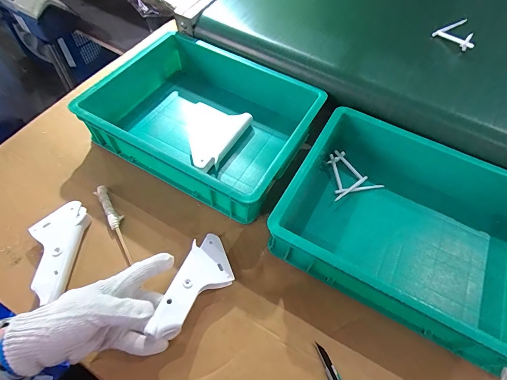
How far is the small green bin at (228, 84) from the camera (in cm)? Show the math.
Endpoints: (71, 100), (262, 204)
True size: about 38.5 cm
Size in pixels = sqrt((262 - 71)^2 + (204 - 100)^2) = 217 px
Focal length: about 300 px
Depth = focal length * true size / size in pixels = 300 * 38.5 / 217 = 53.2 cm
